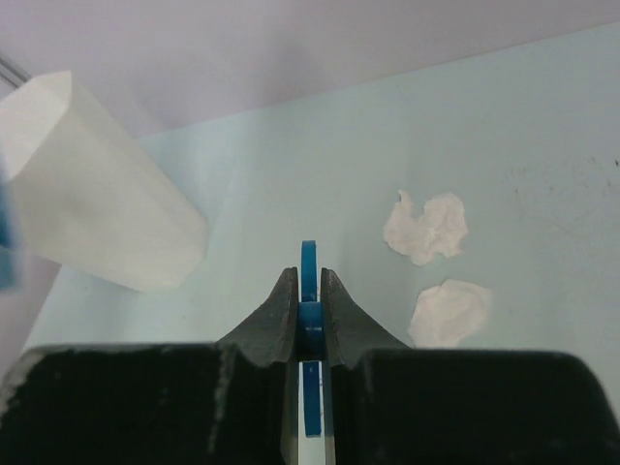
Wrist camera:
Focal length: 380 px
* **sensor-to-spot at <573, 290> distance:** 15 inches
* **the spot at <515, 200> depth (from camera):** 18 inches
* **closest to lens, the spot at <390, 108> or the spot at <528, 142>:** the spot at <528, 142>
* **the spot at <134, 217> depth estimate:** 19 inches
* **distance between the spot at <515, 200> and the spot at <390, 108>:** 10 inches
